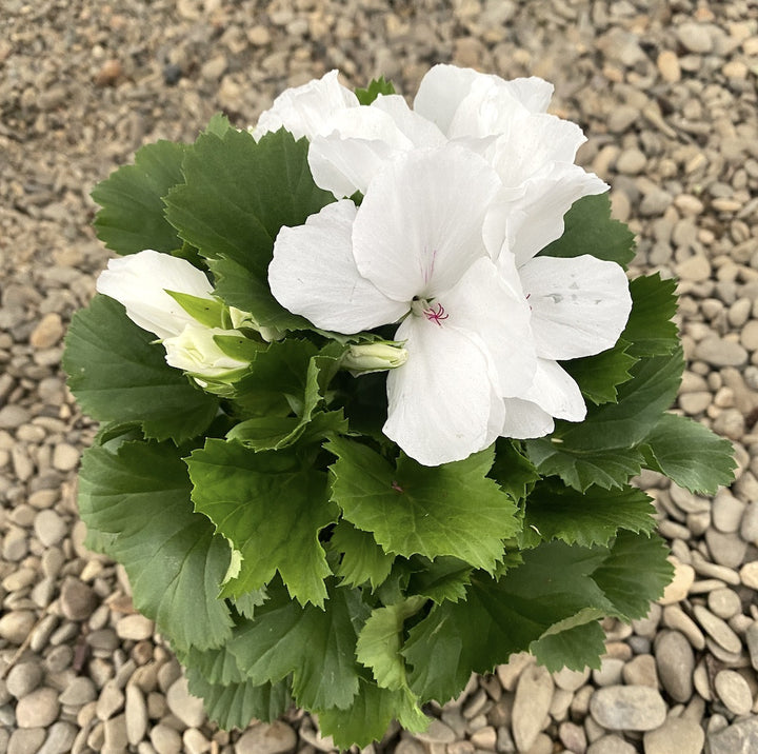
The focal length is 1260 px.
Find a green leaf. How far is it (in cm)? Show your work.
Location: (159, 539)
Edges: (104, 449), (214, 645)
Size in pixels = √((214 − 104)² + (645 − 449)²) = 225 px
Actual size ≈ 6.4 cm
Depth = focal length × actual size / size in pixels = 1260 × 6.4 / 225 = 35.8 cm
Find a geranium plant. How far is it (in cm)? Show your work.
Location: (380, 402)
Edges: (375, 81), (380, 734)
Size in pixels = √((380 − 375)² + (734 − 81)²) = 653 px
Actual size ≈ 17.4 cm
Depth = focal length × actual size / size in pixels = 1260 × 17.4 / 653 = 33.6 cm
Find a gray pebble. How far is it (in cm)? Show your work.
Location: (627, 708)
Edges: (590, 706), (665, 710)
Size in pixels = √((665 − 590)² + (710 − 706)²) = 75 px
Actual size ≈ 2.7 cm
Depth = focal length × actual size / size in pixels = 1260 × 2.7 / 75 = 45.4 cm
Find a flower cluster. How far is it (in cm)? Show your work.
Location: (452, 252)
Edges: (335, 72), (537, 435)
Size in pixels = √((537 − 335)² + (435 − 72)²) = 415 px
Actual size ≈ 10.2 cm
Depth = focal length × actual size / size in pixels = 1260 × 10.2 / 415 = 31.0 cm
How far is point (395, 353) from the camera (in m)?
0.306
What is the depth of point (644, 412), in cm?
36.7
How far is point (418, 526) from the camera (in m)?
0.328
